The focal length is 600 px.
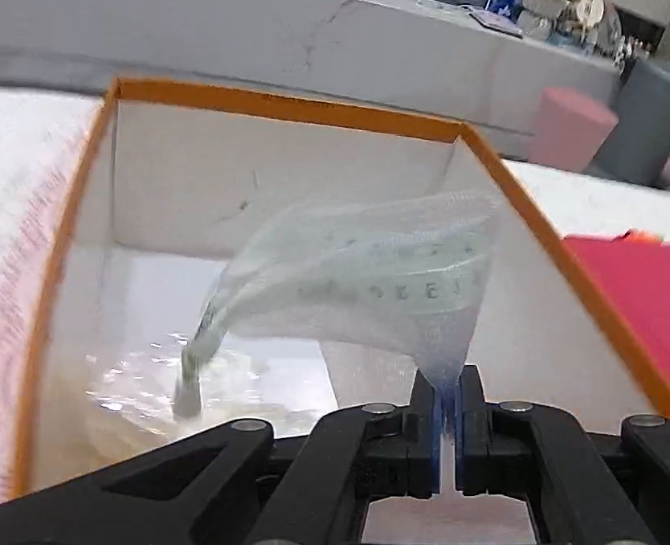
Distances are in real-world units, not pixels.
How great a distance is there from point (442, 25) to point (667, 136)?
77.1 cm

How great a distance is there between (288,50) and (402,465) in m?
1.608

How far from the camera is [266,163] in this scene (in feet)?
1.074

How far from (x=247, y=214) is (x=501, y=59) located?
1.512 metres

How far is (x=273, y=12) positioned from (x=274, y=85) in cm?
21.2

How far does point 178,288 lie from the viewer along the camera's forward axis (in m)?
0.332

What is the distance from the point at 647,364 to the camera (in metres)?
0.186

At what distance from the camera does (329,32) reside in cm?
154.7

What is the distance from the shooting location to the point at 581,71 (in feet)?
5.500

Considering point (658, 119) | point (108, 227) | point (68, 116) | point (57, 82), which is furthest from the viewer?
point (658, 119)

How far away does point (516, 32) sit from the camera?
1637 millimetres

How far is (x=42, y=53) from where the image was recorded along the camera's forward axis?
1.467 metres

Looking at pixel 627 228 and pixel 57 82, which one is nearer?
pixel 627 228

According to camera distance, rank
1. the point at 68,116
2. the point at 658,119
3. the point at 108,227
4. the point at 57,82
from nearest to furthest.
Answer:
the point at 108,227
the point at 68,116
the point at 57,82
the point at 658,119

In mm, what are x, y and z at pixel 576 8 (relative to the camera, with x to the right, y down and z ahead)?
(746, -849, 1687)

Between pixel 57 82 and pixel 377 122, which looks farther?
pixel 57 82

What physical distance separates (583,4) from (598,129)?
570mm

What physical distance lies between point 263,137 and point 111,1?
138.9cm

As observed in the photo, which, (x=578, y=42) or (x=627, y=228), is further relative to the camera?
(x=578, y=42)

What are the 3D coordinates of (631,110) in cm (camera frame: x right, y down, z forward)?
(88.5, -49.2, 162.1)

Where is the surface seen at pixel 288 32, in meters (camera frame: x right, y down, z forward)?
(-0.144, -0.636, 1.534)

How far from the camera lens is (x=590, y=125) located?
1410 millimetres

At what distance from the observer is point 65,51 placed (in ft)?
4.847
